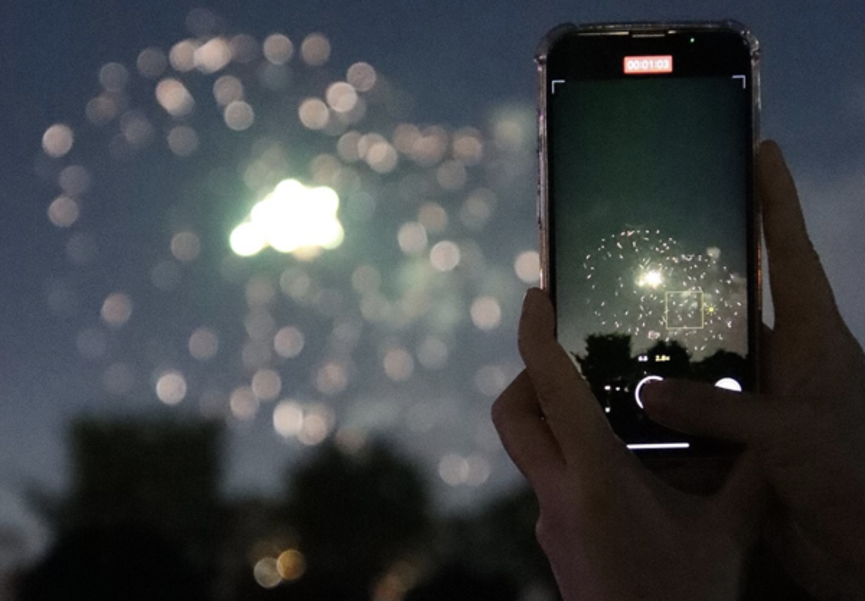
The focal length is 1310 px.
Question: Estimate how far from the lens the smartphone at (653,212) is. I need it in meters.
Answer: Roughly 0.466 m

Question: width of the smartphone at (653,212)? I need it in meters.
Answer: Roughly 0.077 m

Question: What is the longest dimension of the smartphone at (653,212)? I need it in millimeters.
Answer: Roughly 152 mm

